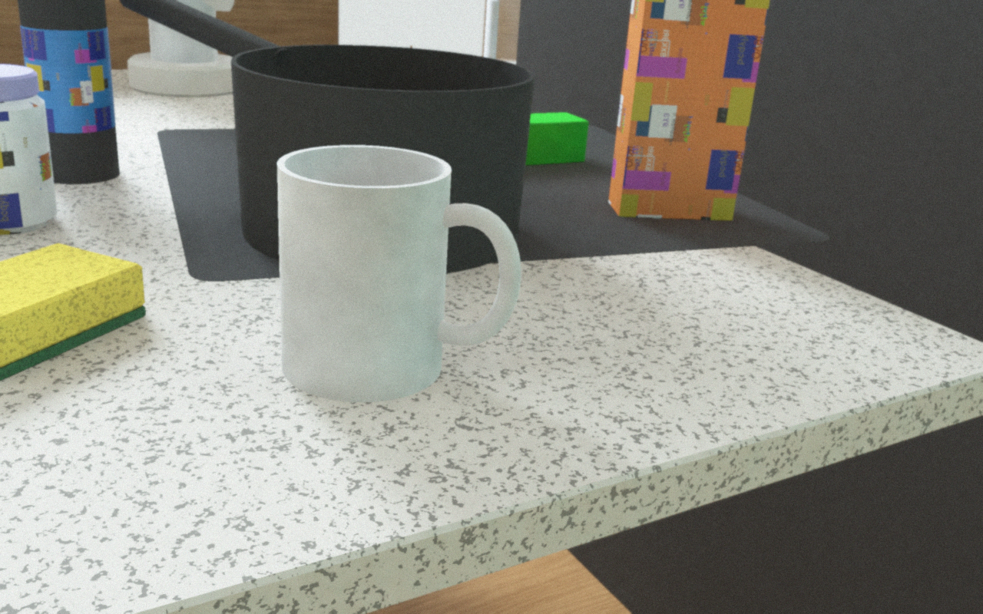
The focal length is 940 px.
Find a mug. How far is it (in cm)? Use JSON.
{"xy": [375, 271], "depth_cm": 40.8}
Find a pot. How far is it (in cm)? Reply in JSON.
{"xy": [369, 117], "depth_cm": 54.1}
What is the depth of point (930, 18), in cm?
89.9
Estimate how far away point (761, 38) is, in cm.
69.4
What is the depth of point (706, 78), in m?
0.70
